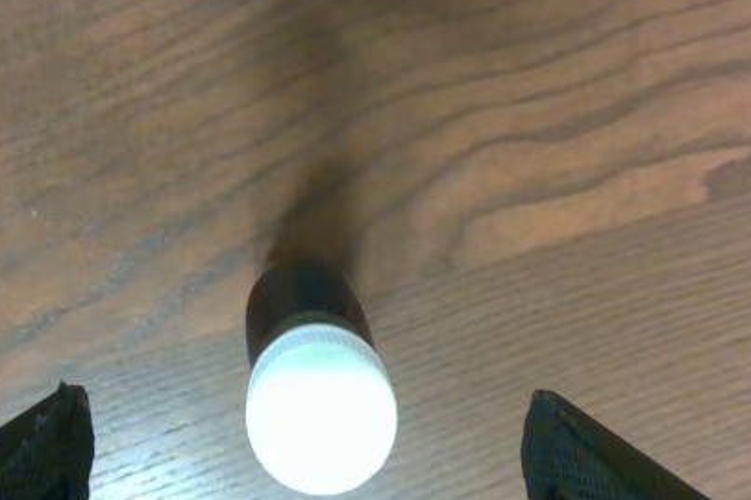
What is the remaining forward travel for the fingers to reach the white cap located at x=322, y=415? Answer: 21 mm from the fingertips.
